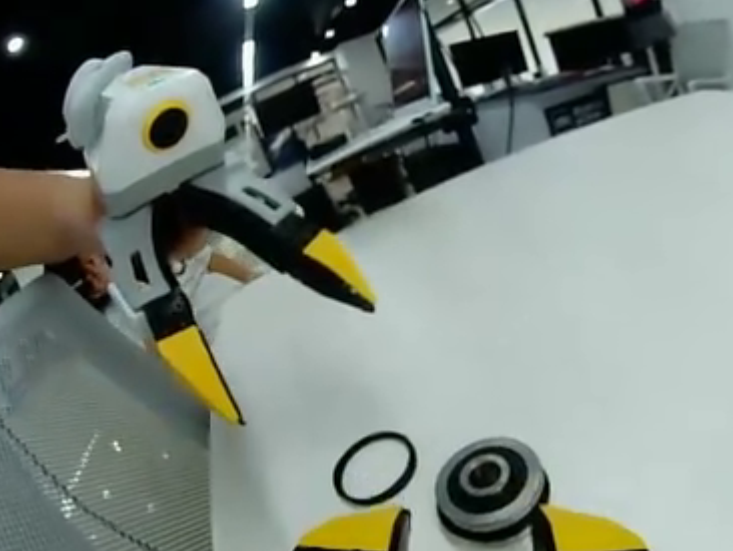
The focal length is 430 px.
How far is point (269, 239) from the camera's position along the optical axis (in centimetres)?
22.7

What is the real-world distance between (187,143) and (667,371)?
265mm

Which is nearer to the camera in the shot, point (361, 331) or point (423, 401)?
point (423, 401)

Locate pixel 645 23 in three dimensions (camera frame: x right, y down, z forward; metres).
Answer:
(1.328, -1.365, 1.551)

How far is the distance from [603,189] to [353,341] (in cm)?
30.0

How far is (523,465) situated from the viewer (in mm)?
136

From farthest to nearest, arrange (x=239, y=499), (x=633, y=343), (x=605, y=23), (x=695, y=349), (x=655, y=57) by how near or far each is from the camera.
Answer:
(x=605, y=23)
(x=655, y=57)
(x=239, y=499)
(x=633, y=343)
(x=695, y=349)

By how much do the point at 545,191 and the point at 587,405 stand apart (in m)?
0.34

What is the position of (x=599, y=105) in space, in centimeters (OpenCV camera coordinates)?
(112.9, -90.0, 179.1)

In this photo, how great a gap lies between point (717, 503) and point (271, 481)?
219 mm

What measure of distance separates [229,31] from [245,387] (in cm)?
418.0

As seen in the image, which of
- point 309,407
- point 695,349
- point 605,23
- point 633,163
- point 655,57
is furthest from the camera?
point 605,23

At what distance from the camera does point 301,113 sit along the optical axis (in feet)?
10.84

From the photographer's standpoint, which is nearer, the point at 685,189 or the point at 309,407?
the point at 309,407

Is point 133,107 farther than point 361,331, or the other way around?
point 361,331

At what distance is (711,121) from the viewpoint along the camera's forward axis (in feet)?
1.59

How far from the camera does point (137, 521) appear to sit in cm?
23.5

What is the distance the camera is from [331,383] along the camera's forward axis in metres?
0.28

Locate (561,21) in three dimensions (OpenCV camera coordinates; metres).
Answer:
(1.494, -2.211, 2.845)

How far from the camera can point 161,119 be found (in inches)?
7.14

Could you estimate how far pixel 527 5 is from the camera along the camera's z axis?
3083 millimetres

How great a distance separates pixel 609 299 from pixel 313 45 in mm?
5067

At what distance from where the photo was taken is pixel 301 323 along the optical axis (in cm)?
39.2
